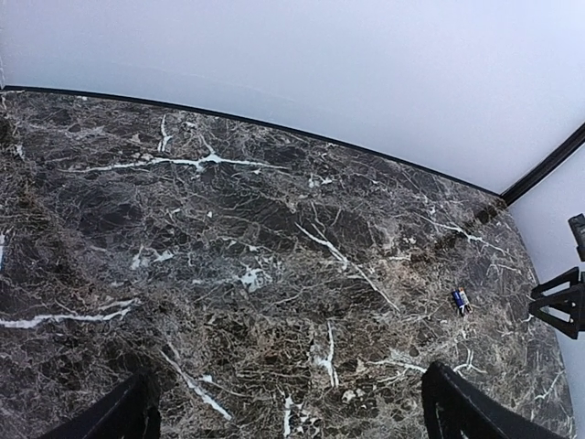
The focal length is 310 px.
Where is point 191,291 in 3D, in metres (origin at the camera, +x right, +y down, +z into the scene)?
(-0.089, 0.067, 0.286)

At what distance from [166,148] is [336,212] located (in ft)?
0.775

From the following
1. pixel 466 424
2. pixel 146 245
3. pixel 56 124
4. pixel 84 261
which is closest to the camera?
pixel 466 424

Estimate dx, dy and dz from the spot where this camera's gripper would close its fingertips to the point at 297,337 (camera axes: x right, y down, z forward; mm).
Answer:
(10, 63, 209)

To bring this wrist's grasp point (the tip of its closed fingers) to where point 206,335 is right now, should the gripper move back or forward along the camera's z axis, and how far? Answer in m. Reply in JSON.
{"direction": "forward", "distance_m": 0.176}

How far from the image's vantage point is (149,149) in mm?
355

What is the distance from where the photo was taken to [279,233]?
36.2 cm

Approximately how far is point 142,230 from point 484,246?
23.28 inches

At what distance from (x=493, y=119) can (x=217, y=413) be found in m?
0.667

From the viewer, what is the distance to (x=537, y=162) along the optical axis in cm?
64.0

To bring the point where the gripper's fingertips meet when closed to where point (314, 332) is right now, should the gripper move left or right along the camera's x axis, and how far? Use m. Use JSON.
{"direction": "right", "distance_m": 0.029}

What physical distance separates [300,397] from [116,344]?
0.576ft

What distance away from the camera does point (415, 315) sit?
1.222ft

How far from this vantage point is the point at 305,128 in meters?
0.506

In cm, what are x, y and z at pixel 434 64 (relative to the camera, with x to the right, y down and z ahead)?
(23.5, -24.5, 41.2)

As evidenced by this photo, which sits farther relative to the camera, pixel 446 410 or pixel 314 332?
pixel 314 332

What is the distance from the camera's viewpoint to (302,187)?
0.417 m

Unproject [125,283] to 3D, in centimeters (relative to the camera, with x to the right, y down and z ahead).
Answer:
(-14.8, 5.9, 26.3)

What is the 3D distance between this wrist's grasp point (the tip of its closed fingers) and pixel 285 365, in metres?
0.206

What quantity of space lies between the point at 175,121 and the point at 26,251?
0.255 meters

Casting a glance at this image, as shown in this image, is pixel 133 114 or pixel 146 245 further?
pixel 133 114

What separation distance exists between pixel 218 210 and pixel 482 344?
43.1cm

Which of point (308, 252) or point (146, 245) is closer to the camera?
point (146, 245)

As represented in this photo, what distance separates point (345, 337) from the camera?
32.0 cm

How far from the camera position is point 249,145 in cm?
42.3

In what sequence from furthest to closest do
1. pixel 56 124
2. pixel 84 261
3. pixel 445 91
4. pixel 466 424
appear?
pixel 445 91, pixel 56 124, pixel 84 261, pixel 466 424

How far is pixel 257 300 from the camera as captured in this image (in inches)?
12.09
